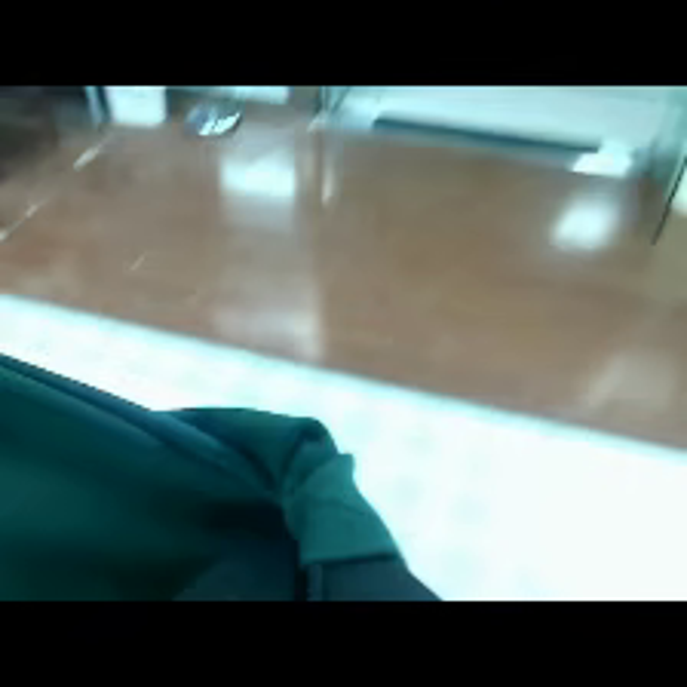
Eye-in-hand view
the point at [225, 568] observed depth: 14.4 cm
